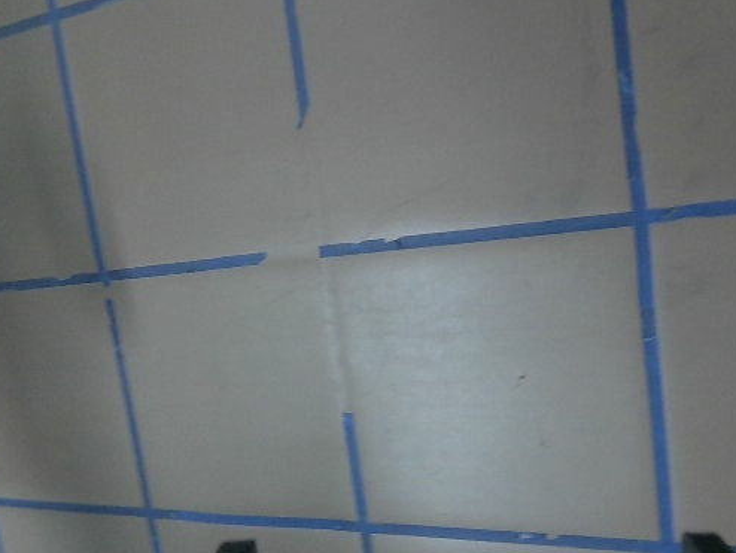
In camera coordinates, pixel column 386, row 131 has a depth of 21 in.
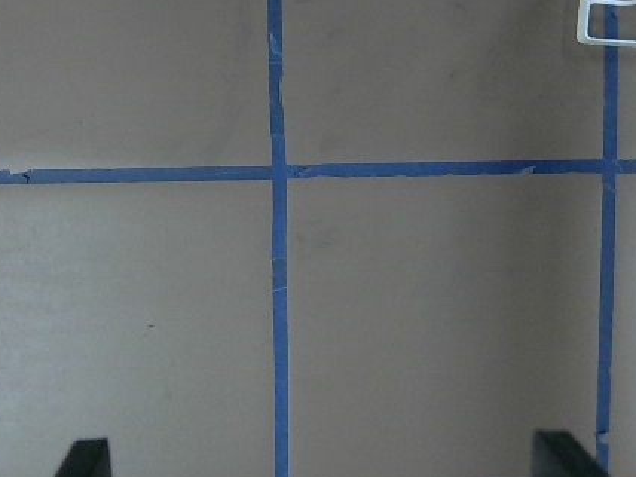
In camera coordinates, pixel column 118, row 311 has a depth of 19 in.
